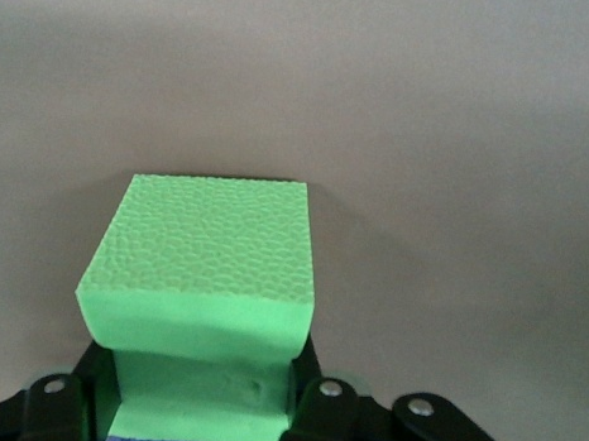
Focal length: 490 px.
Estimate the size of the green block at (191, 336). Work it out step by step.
True span ≈ 7.8 cm
Opposite edges: (185, 439), (202, 178)
Span in the image = √((202 − 185)² + (439 − 178)²) = 262 px
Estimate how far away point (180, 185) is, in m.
0.160
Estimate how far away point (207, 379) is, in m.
0.128
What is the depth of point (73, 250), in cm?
19.0
